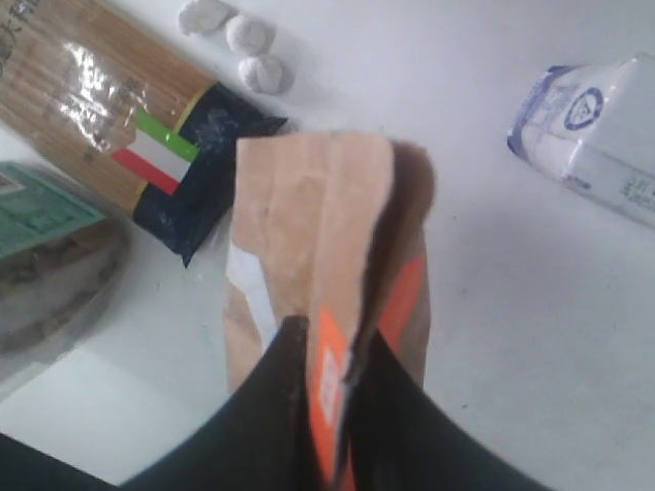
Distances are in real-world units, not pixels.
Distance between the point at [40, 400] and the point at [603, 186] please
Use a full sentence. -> From the point at [40, 400] to the point at [603, 186] it is 34.7 centimetres.
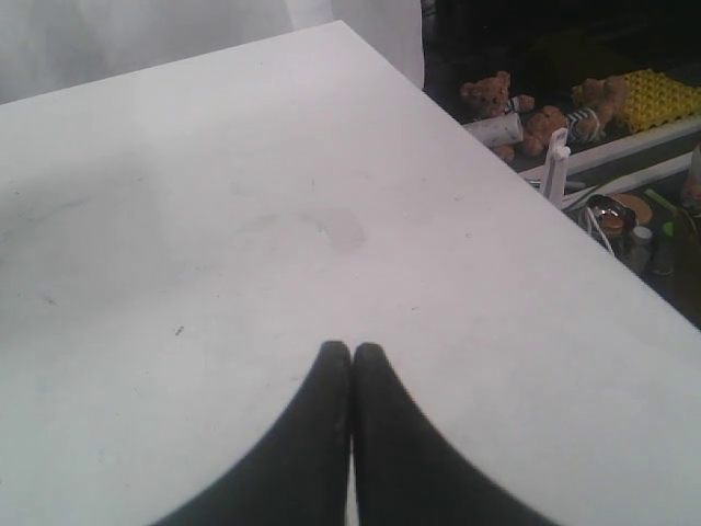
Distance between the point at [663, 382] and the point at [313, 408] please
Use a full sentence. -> From the point at [663, 382] to the point at [313, 408] it is 24.6 centimetres.
